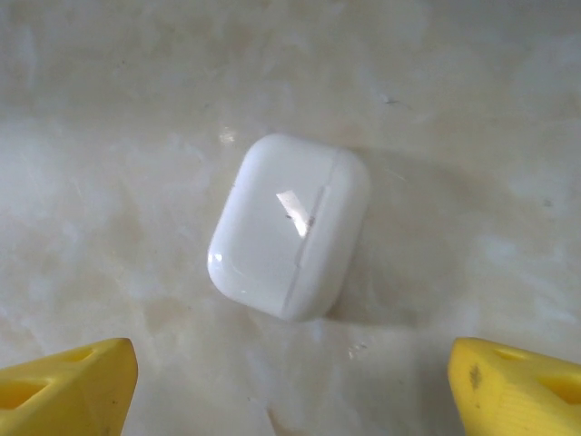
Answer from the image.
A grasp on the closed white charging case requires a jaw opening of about 1.7 in.
